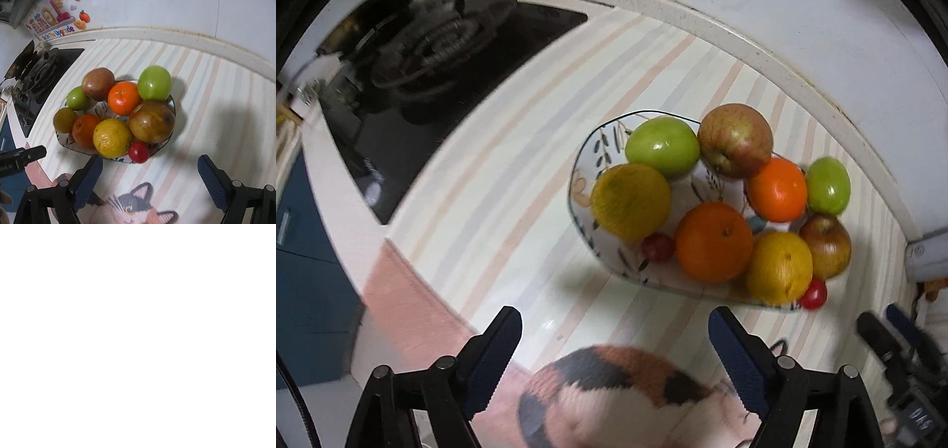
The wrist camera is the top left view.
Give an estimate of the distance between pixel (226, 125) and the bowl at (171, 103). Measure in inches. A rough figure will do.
4 inches.

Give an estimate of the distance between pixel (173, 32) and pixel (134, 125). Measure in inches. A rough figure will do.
10 inches.

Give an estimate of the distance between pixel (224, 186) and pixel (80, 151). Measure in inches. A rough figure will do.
9 inches.

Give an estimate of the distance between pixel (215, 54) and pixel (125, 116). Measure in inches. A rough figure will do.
10 inches.

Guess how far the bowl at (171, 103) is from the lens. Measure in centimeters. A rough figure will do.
22 centimeters.

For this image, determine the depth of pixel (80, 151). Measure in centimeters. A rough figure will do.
23 centimeters.

